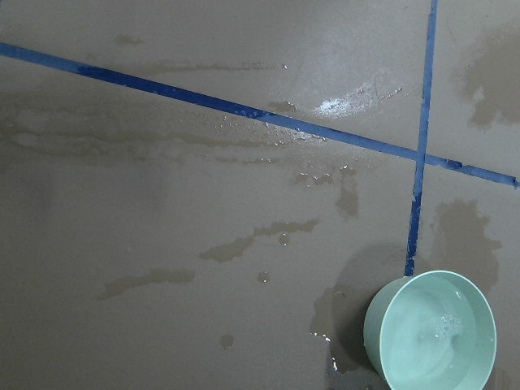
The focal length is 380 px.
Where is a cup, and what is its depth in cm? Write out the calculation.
Pixel: (431, 331)
Endpoints: (364, 330), (495, 330)
Size in pixels = 495 - 364 = 131 px
Actual size ≈ 12.0 cm
Distance from the camera = focal length · actual size / size in pixels = 380 · 12.0 / 131 = 34.8 cm
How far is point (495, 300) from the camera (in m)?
0.39
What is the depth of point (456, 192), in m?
0.39
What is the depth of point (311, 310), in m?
0.34
